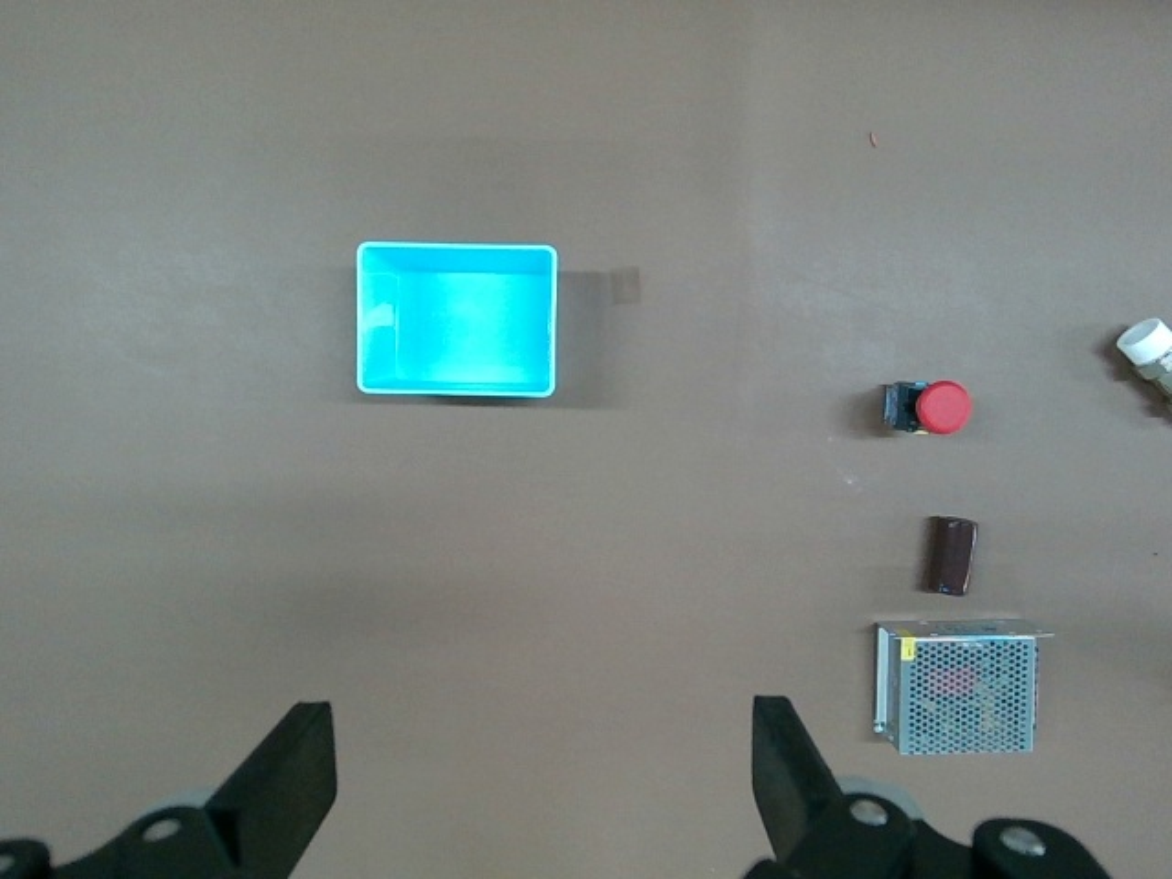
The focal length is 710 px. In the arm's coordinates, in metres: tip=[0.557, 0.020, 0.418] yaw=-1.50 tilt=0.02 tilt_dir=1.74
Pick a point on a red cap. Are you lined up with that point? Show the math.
Red cap: at (942, 407)
Going straight down, the gripper lands at: (588, 476)
Offset right in the image ≈ 0.257 m
Offset up in the image ≈ 0.055 m
Image right, in the arm's axes = (cos(yaw), sin(yaw)) = (cos(-1.50), sin(-1.50)) = (0.071, -0.997)
Image up, in the arm's axes = (-sin(yaw), cos(yaw)) = (0.997, 0.071)
Move = offset right × image right + offset up × image up = 0.257 × (0.071, -0.997) + 0.055 × (0.997, 0.071) = (0.073, -0.252) m
Target = tip + move = (0.557, 0.020) + (0.073, -0.252) = (0.630, -0.232) m
Length of the move = √(0.073² + (-0.252)²) = 0.262 m
Lined up (within 0.02 m)? 0.262 ≥ 0.02, so no
